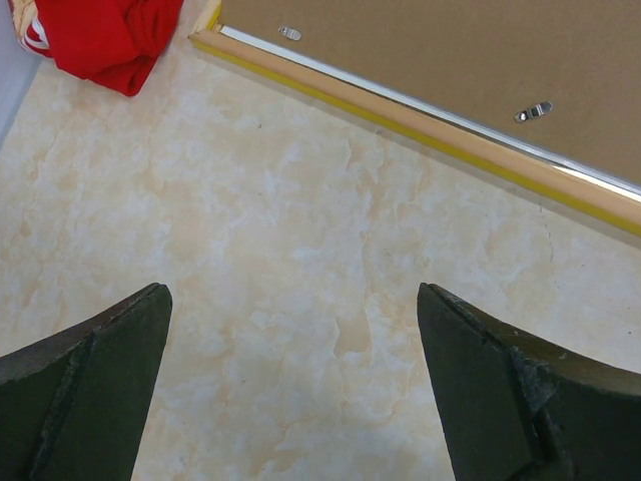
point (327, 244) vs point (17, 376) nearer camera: Point (17, 376).
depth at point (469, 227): 0.333 m.
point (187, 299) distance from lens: 0.386 m.
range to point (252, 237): 0.378 m.
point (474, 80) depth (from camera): 0.339 m.
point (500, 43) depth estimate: 0.339 m.
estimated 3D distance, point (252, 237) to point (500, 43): 0.250 m.
